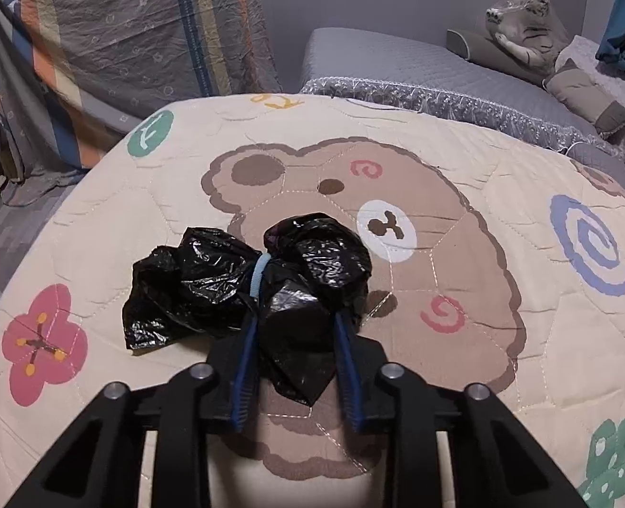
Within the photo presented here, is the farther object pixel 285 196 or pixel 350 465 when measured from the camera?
pixel 285 196

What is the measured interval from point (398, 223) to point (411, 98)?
2.159ft

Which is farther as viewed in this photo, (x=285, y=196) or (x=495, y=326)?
(x=285, y=196)

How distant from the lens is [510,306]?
14.0cm

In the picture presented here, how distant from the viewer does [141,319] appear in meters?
0.121

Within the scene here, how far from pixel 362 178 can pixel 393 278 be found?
81 millimetres

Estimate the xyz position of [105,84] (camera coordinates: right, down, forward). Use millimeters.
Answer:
(-909, -740, 886)

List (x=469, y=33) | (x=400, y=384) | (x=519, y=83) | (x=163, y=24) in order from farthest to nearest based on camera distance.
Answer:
1. (x=469, y=33)
2. (x=519, y=83)
3. (x=163, y=24)
4. (x=400, y=384)

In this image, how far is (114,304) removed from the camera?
0.135 meters

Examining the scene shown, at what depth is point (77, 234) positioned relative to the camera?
167 millimetres

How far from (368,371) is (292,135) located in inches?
8.01

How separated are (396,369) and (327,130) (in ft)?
0.693

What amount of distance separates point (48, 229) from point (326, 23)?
1.617 meters

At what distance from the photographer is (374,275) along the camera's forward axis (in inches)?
5.99

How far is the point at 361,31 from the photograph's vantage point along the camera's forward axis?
1.195m

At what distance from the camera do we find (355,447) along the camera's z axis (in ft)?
0.330

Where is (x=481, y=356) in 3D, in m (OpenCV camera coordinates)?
(0.085, 0.052, 0.123)

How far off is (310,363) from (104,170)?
0.829 ft

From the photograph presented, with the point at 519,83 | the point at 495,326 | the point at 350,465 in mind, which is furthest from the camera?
the point at 519,83

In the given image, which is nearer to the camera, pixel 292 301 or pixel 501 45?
pixel 292 301

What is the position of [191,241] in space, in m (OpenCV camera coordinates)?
(-0.056, -0.005, 0.126)

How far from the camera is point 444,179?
204 millimetres

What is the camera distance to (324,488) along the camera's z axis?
3.53 inches
